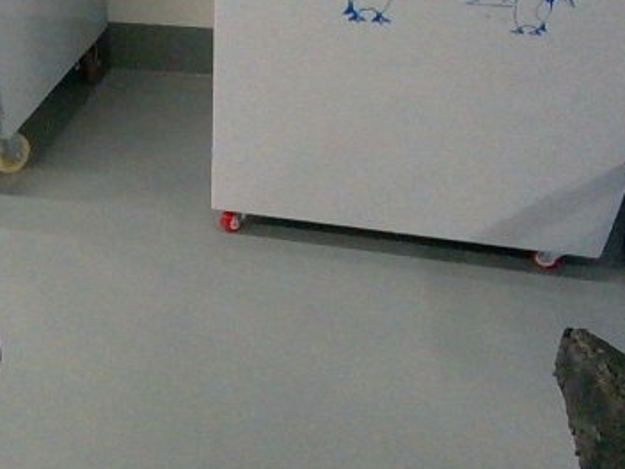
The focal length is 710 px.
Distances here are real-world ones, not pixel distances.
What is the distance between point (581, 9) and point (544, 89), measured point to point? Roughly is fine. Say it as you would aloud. Four inches.
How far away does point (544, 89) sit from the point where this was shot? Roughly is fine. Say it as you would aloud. Thirty-two inches.
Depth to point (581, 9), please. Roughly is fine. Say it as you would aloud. Thirty inches.
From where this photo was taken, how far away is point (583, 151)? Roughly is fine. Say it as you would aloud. Thirty-four inches.
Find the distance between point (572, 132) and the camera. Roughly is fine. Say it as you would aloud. Thirty-three inches.
